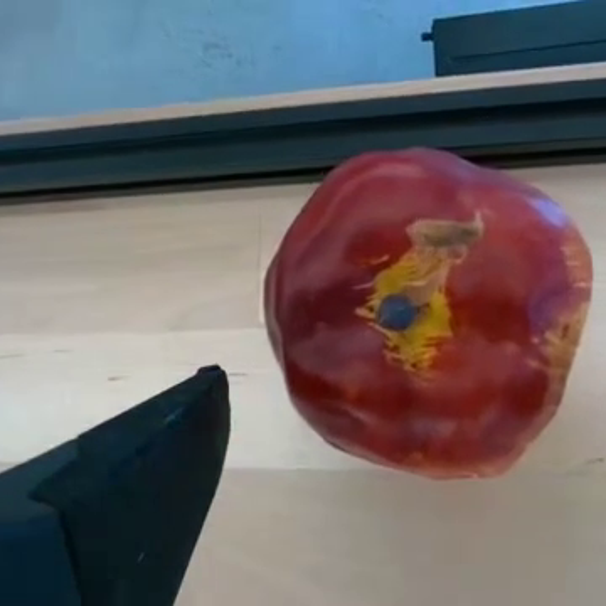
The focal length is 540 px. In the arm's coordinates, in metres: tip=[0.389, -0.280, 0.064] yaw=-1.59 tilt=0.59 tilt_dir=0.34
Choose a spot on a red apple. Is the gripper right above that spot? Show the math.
Red apple: at (426, 312)
Going straight down, the gripper lands at: (424, 395)
Gap right in the picture ≈ 0.003 m
Gap up in the picture ≈ 0.015 m
Picture right, in the arm's axes = (cos(yaw), sin(yaw)) = (cos(-1.59), sin(-1.59)) = (-0.019, -1.000)
Picture up, in the arm's axes = (-sin(yaw), cos(yaw)) = (1.000, -0.019)
Move = gap right × picture right + gap up × picture up = 0.003 × (-0.019, -1.000) + 0.015 × (1.000, -0.019) = (0.015, -0.003) m
New position = tip + move = (0.389, -0.280) + (0.015, -0.003) = (0.404, -0.283) m
Distance to move = √(0.015² + (-0.003)²) = 0.015 m
Lined up (within 0.02 m)? 0.015 < 0.02, so yes
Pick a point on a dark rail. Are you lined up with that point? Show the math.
Dark rail: at (342, 125)
Going straight down, the gripper lands at: (424, 395)
Gap right in the picture ≈ -0.034 m
Gap up in the picture ≈ 0.092 m
Picture right, in the arm's axes = (cos(yaw), sin(yaw)) = (cos(-1.59), sin(-1.59)) = (-0.019, -1.000)
Picture up, in the arm's axes = (-sin(yaw), cos(yaw)) = (1.000, -0.019)
Move = gap right × picture right + gap up × picture up = -0.034 × (-0.019, -1.000) + 0.092 × (1.000, -0.019) = (0.093, 0.032) m
New position = tip + move = (0.389, -0.280) + (0.093, 0.032) = (0.482, -0.248) m
Distance to move = √(0.093² + 0.032²) = 0.098 m
Lined up (within 0.02 m)? 0.098 ≥ 0.02, so no
